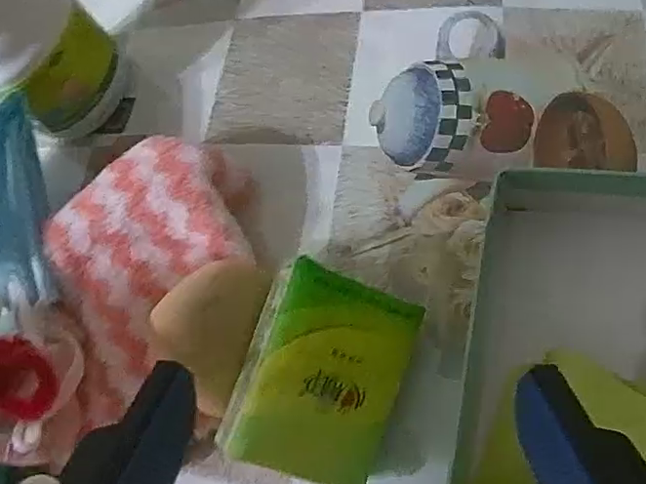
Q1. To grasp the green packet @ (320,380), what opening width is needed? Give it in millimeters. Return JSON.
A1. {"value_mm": 48}

